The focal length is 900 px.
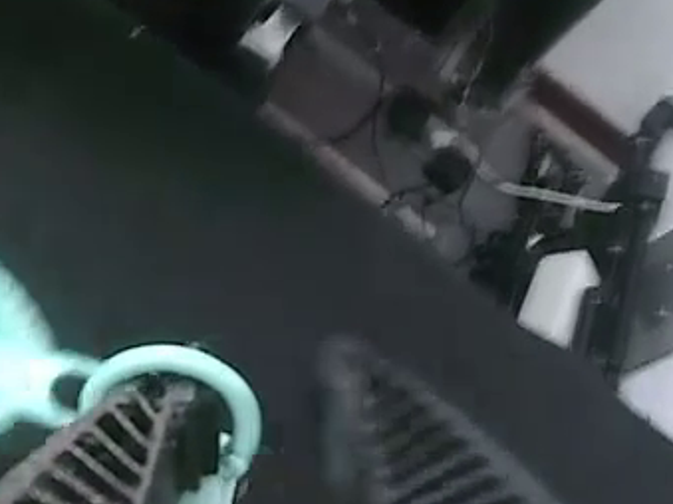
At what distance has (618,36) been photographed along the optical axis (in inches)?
67.14

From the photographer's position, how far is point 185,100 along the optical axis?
1.443ft

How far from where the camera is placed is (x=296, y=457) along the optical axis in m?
0.370

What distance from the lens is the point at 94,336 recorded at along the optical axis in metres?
0.355

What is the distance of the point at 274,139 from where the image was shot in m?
0.454

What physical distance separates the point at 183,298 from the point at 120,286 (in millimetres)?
28

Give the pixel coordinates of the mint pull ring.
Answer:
(171, 376)

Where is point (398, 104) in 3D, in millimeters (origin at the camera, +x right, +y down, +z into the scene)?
(108, -259, 1579)

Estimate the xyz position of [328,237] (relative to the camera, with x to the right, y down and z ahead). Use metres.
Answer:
(-0.004, -0.007, 0.438)

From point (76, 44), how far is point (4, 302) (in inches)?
11.96

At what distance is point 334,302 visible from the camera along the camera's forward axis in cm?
41.9

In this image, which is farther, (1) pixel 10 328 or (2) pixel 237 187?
(2) pixel 237 187

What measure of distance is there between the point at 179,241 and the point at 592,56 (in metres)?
1.524

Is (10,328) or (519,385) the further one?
(519,385)

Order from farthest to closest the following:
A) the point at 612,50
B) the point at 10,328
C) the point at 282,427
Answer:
the point at 612,50 → the point at 282,427 → the point at 10,328

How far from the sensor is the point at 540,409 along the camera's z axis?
0.445 metres

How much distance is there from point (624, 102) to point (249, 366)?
4.915 feet

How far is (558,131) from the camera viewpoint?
5.900 feet
